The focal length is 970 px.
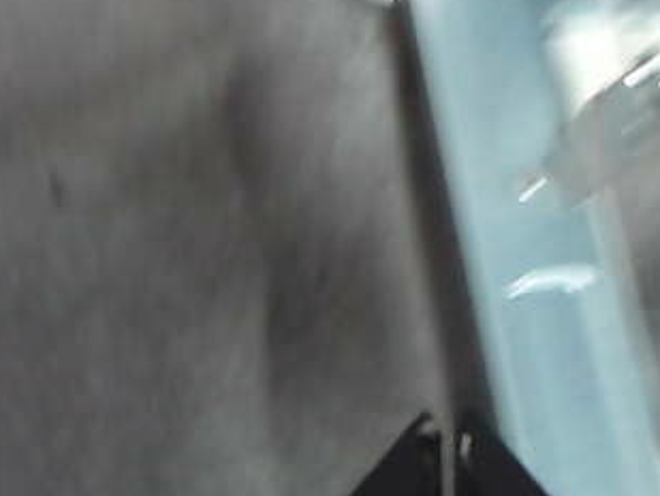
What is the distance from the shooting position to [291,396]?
0.693ft

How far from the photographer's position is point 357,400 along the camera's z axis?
0.21 metres

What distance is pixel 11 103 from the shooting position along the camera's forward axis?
0.22 m

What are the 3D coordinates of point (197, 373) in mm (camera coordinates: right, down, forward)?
(-27, 26, 209)

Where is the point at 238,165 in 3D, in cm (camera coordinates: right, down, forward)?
(-2.1, -1.9, 22.4)

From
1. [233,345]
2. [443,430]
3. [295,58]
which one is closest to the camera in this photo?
[443,430]

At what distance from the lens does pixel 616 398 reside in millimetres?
182

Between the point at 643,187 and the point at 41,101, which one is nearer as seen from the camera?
the point at 41,101

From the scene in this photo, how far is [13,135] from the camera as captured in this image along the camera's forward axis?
0.22 m

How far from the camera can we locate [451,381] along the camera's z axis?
220 mm

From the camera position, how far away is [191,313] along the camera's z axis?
0.696 ft

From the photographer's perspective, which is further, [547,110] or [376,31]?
[376,31]

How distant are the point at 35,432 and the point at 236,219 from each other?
0.06 metres

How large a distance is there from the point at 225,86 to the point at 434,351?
0.08 metres

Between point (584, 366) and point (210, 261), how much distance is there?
84mm

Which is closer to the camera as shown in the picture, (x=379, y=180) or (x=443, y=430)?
(x=443, y=430)

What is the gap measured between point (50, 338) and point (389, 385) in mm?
71

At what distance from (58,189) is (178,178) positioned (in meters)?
0.02

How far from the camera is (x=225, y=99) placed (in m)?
0.23

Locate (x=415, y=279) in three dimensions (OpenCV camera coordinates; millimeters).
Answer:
(20, 7, 225)

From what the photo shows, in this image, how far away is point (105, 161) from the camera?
0.22 metres

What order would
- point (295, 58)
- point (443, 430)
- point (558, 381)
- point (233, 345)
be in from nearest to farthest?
point (443, 430), point (558, 381), point (233, 345), point (295, 58)
